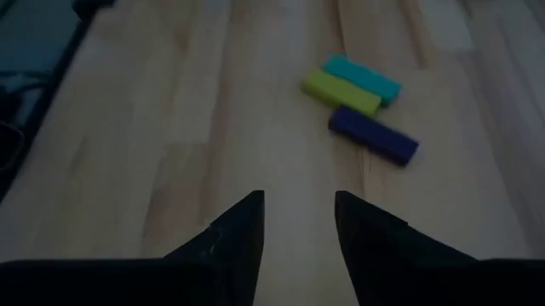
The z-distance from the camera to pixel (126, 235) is 9 inches.
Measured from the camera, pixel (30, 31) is 15 inches away.
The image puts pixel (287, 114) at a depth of 11 inches.
